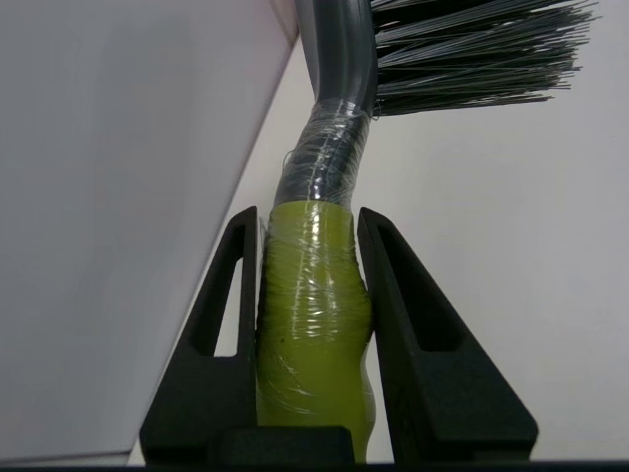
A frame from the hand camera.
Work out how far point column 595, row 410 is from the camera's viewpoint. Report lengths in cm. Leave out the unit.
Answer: 24.8
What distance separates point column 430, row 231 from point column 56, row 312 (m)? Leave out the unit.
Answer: 0.263
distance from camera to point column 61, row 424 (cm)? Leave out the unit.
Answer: 26.1
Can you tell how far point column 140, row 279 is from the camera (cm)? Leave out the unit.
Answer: 30.1
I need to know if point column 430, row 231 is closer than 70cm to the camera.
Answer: yep
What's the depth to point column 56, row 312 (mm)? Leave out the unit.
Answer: 242
